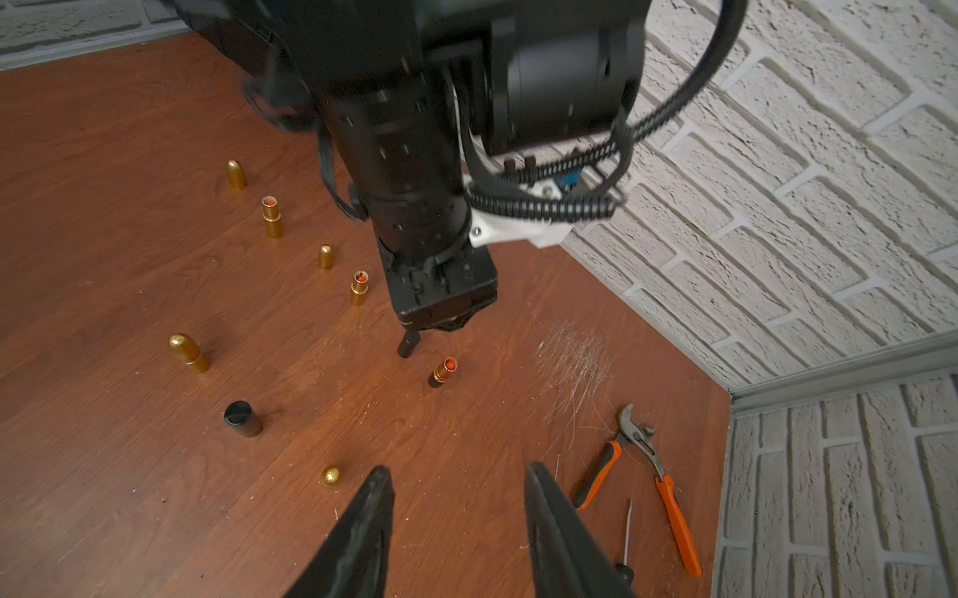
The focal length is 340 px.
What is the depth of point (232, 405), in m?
0.283
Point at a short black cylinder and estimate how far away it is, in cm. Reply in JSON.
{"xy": [241, 418], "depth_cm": 28.2}
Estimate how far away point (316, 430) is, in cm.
36.5
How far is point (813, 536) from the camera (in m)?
0.429
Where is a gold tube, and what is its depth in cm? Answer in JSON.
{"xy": [271, 206], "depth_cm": 40.2}
